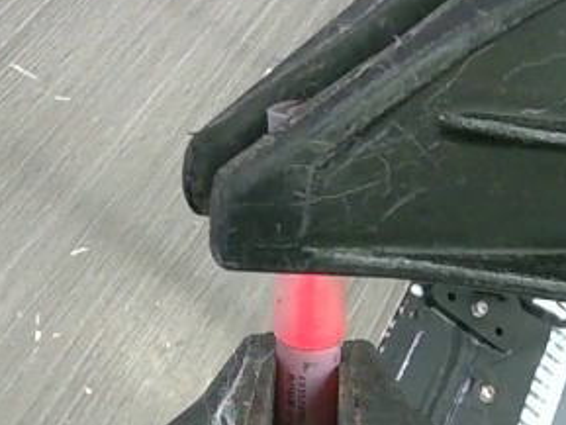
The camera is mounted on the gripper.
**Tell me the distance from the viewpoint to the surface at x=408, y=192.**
11.5 centimeters.

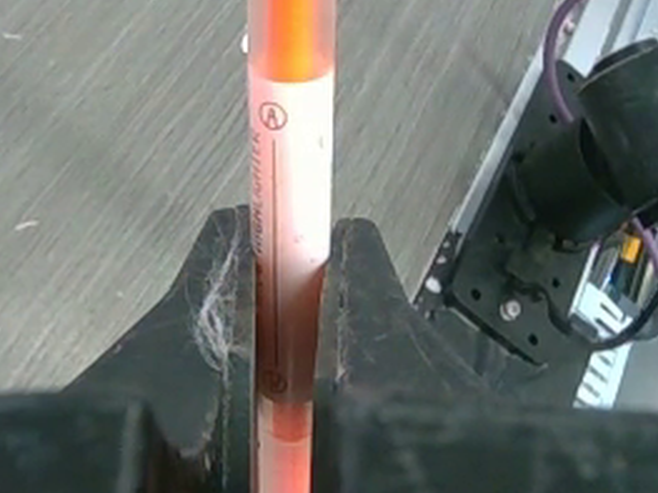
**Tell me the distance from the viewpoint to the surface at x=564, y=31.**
64.5 centimeters.

